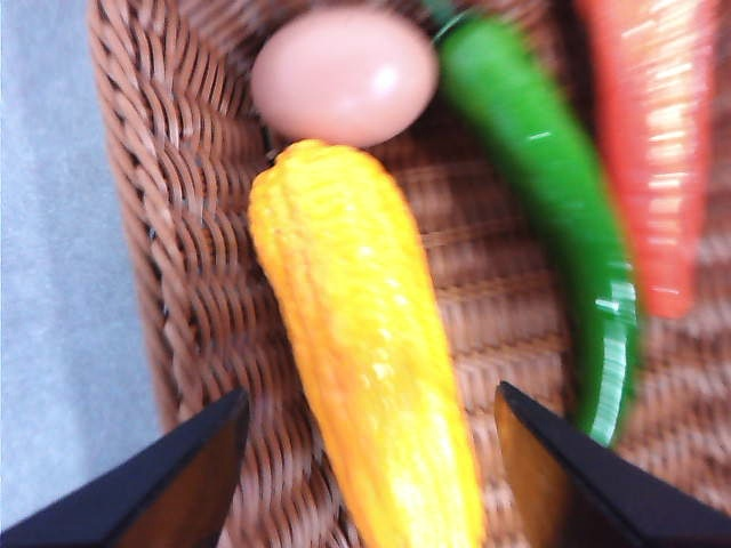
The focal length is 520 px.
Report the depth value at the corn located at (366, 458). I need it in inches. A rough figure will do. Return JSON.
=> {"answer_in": 6}
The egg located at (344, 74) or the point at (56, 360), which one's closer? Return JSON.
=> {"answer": "egg located at (344, 74)"}
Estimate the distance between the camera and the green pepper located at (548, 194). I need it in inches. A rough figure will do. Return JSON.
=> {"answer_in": 7}
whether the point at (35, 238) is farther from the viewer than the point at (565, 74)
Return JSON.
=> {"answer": true}
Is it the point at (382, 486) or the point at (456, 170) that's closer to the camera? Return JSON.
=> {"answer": "point at (382, 486)"}
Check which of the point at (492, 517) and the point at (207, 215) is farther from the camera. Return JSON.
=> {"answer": "point at (492, 517)"}
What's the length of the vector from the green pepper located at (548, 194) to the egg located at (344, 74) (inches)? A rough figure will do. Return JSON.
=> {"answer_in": 3}
